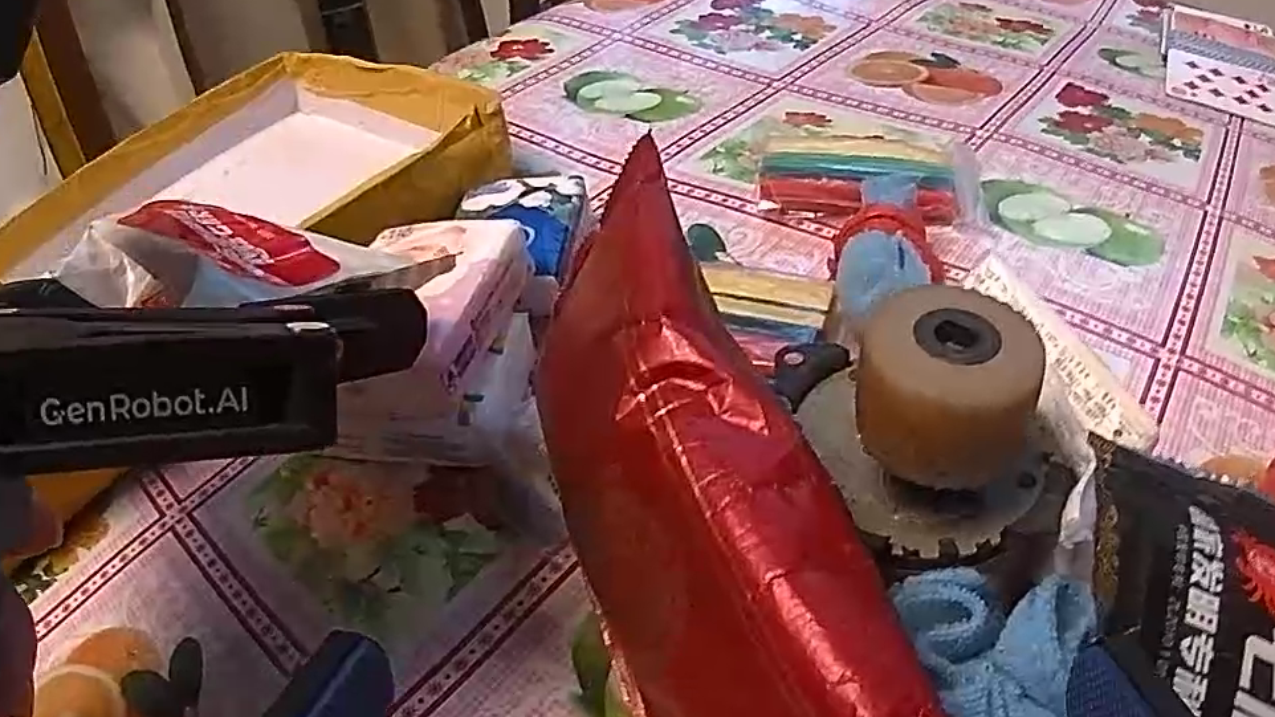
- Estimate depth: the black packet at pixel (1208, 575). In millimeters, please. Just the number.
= 133
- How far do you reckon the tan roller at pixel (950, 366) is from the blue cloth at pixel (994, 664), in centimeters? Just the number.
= 5.9
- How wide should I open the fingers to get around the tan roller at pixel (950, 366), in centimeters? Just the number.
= 3.2
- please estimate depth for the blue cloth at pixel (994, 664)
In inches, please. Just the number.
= 5.6
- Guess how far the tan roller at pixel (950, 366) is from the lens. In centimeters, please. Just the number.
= 13.1
